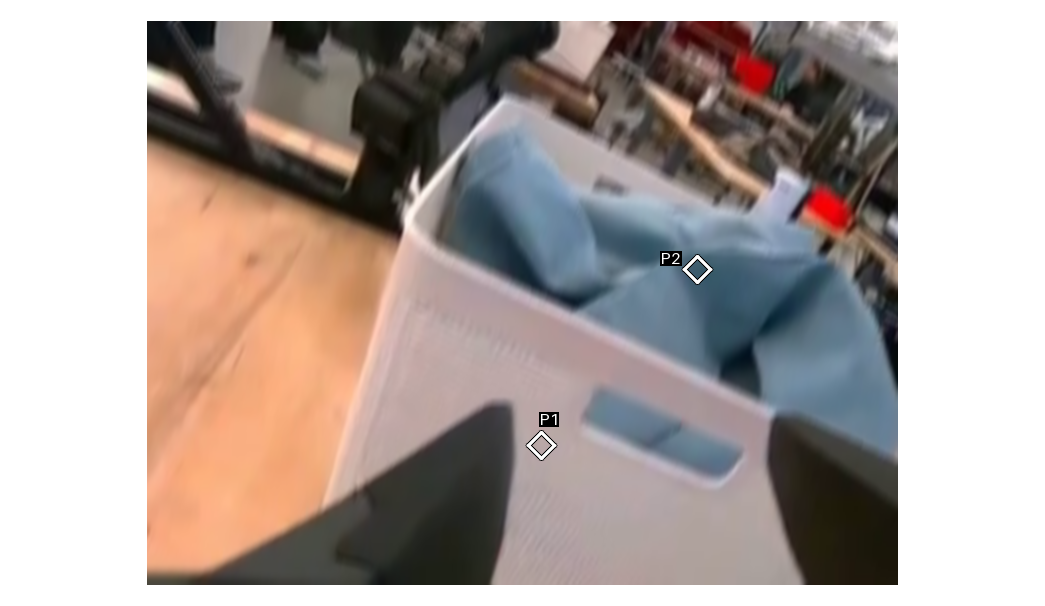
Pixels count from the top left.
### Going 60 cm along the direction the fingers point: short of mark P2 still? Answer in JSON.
{"answer": false}

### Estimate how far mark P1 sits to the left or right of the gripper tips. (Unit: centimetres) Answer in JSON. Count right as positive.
{"right_cm": -2.7}

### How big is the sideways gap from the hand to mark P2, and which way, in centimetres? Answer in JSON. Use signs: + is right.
{"right_cm": 6.8}

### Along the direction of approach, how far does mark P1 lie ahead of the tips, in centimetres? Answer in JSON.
{"answer_cm": 18.7}

